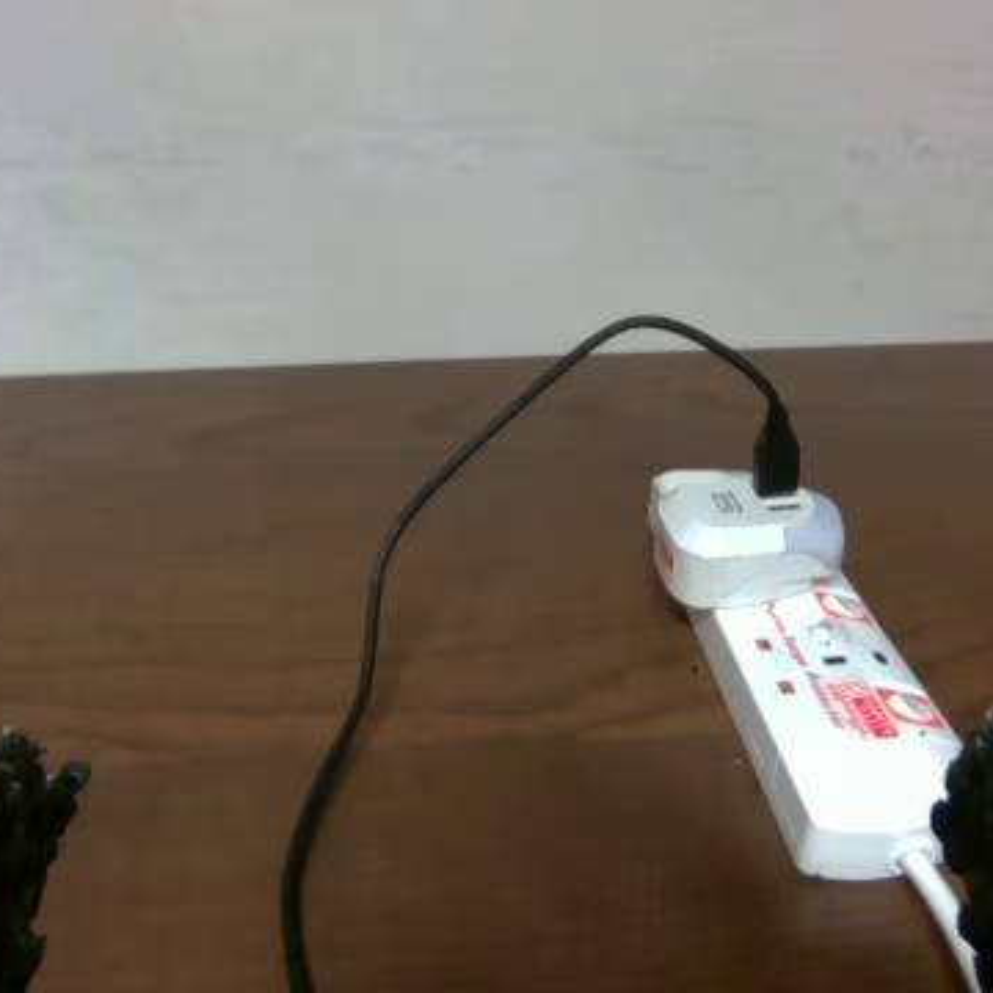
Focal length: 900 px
the charger at <384, 569> horizontal side vs hand ... left
the charger at <384, 569> depth along approach from the gripper tips ... 0.287 metres
